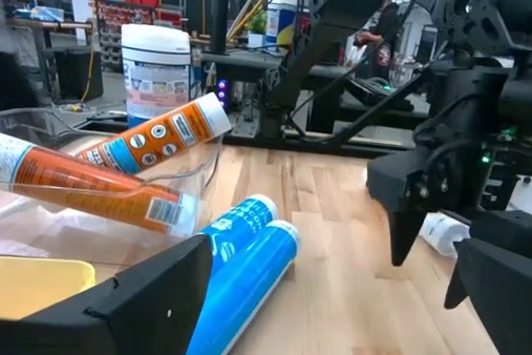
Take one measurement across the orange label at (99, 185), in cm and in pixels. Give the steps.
True size ≈ 4.3 cm
Edge pixels: (92, 214), (104, 168)
Size in the image = √((104 − 92)² + (214 − 168)²) = 48 px
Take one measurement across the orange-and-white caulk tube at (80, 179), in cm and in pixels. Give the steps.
True size ≈ 4.3 cm
Edge pixels: (72, 208), (86, 163)
Size in the image = √((86 − 72)² + (208 − 163)²) = 47 px
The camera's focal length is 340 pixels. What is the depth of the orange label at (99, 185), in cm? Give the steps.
Distance from the camera = focal length × true size / size in the image = 340 × 4.3 / 48 = 30.5 cm
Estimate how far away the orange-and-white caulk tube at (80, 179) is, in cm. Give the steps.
Distance from the camera = focal length × true size / size in the image = 340 × 4.3 / 47 = 31.1 cm
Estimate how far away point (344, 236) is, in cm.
44.2
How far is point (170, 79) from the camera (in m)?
0.55
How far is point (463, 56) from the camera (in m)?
0.28
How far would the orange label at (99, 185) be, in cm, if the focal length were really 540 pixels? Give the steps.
Distance from the camera = focal length × true size / size in the image = 540 × 4.3 / 48 = 48.4 cm
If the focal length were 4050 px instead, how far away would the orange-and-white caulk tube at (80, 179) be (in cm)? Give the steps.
Distance from the camera = focal length × true size / size in the image = 4050 × 4.3 / 47 = 370.5 cm
